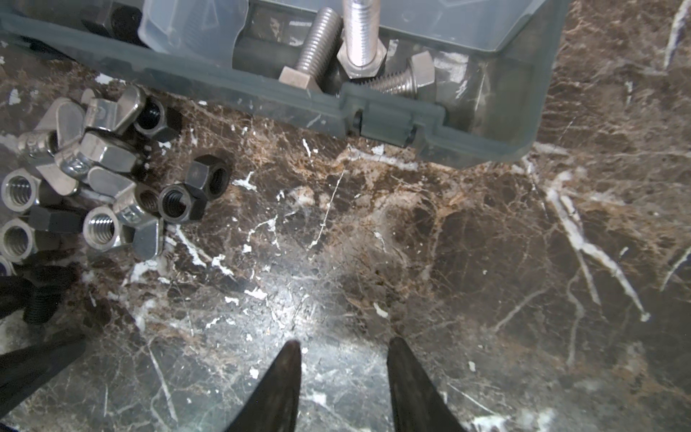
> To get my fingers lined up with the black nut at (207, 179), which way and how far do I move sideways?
Left: 70mm
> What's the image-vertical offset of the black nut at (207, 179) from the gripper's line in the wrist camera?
Up: 46mm
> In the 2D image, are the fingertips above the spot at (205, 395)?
Yes
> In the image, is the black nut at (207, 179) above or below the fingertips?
Above
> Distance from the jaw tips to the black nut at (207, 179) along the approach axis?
61mm
